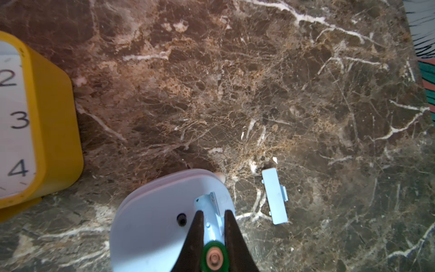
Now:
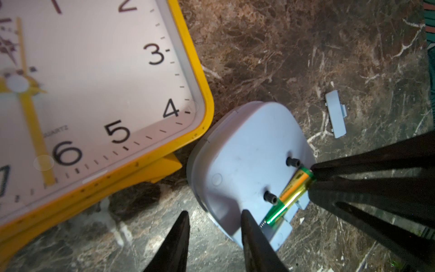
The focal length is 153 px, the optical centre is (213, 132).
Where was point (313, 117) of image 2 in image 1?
[241, 194]
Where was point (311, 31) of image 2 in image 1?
[250, 104]
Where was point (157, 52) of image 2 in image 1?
[21, 118]
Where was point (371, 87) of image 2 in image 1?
[338, 170]
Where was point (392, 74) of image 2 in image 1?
[374, 158]
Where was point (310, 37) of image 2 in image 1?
[248, 110]
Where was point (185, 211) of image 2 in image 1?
moved
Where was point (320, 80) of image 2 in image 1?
[257, 154]
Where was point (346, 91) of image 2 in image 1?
[297, 171]
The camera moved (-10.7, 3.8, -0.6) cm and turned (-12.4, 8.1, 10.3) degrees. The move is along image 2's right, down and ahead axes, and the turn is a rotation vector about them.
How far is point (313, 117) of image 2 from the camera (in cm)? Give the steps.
Same point in image 1: (241, 194)
Lens distortion: small
Without the rotation = (241, 194) rotated by (12.4, -8.1, -10.3) degrees = (225, 154)
Shift in x = 225 - 313 = -88 px
Pixels from centre = 225 - 213 = 12 px
Depth = (focal length × move right - pixels from centre × move ahead) / shift = (153 × (-10.7) - 12 × (-0.6)) / (-88) = (-1637.1 - (-7.2)) / (-88) = -1629.9 / (-88) = 18.5 cm
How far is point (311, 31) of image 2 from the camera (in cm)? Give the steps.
Same point in image 1: (250, 104)
Lens distortion: small, but non-square pixels can throw off triangulation
Depth ≈ 18.0 cm
